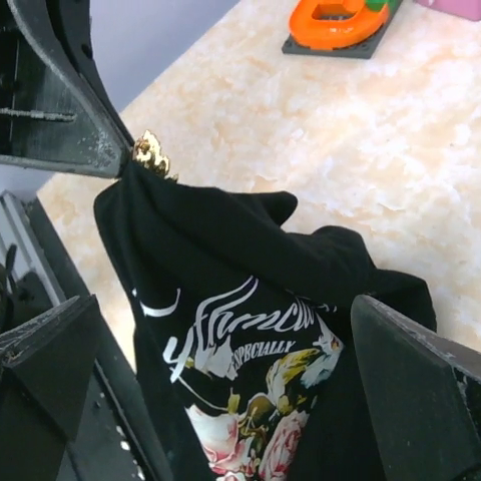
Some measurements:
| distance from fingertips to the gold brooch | 3 inches |
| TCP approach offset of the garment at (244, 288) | 2 inches |
